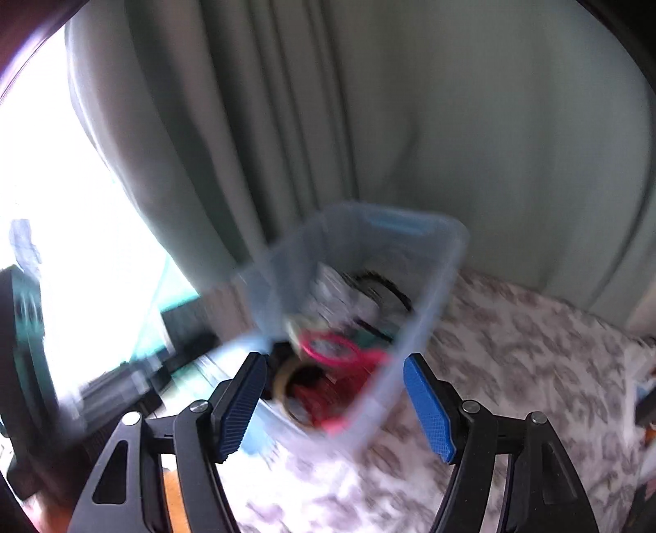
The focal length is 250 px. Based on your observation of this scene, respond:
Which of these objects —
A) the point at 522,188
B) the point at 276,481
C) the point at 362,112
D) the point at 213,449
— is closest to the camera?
the point at 213,449

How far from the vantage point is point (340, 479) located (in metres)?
0.20

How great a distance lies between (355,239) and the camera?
0.40m

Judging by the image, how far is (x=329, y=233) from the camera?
0.38 meters

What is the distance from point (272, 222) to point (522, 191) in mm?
358

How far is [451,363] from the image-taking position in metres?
0.28

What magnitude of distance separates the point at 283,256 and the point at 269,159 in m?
0.13

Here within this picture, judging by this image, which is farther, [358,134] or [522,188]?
[358,134]

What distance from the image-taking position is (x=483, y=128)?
0.24 metres

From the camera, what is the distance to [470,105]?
227mm

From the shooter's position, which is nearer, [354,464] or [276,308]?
[354,464]

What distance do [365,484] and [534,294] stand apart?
14.94 inches

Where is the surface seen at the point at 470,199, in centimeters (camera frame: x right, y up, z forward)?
(21.3, 12.7, 32.4)

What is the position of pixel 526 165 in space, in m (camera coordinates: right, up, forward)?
(0.261, 0.156, 0.229)

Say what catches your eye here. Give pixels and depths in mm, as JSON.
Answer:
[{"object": "tape roll", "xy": [283, 385], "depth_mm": 248}, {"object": "floral cloth", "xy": [512, 348], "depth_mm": 268}]

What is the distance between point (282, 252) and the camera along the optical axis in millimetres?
332

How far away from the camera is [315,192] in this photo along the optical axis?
36.1 cm

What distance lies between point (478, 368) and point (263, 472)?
0.944ft
